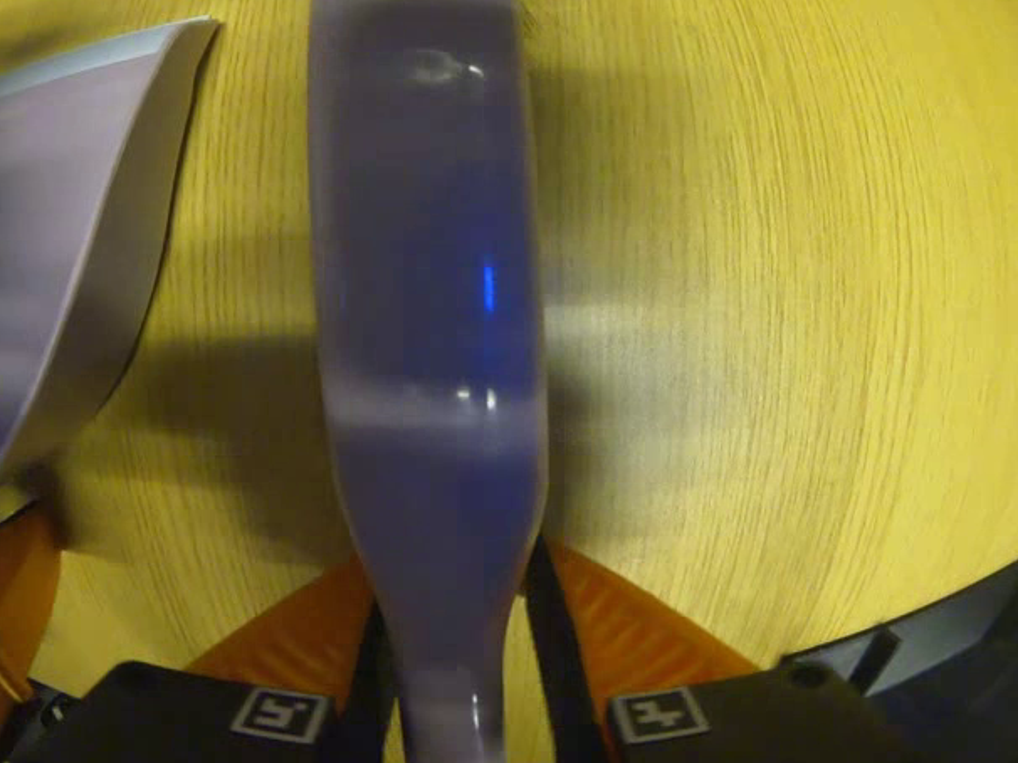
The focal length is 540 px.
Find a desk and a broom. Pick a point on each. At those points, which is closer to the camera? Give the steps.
Desk: at (812, 236), depth: about 12.4 cm
Broom: at (425, 236), depth: about 8.2 cm
Compare the depths: 8.2 < 12.4
Answer: broom
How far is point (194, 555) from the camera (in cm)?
14.9
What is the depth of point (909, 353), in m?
0.126
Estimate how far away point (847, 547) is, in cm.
13.7
